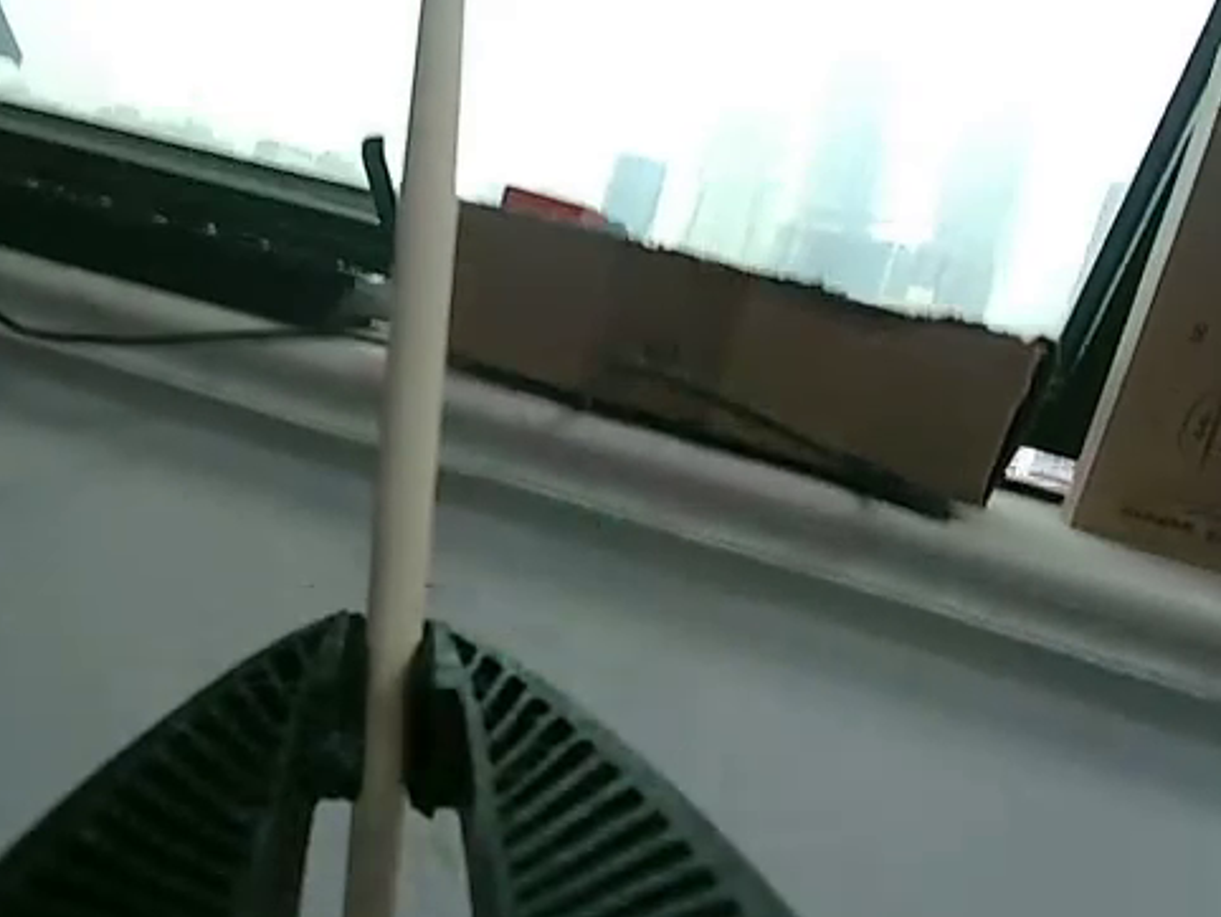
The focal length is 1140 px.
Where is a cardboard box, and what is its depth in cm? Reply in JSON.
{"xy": [624, 325], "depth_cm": 32.6}
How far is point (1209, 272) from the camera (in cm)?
34.7
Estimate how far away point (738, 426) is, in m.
0.320
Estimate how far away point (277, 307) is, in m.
0.363
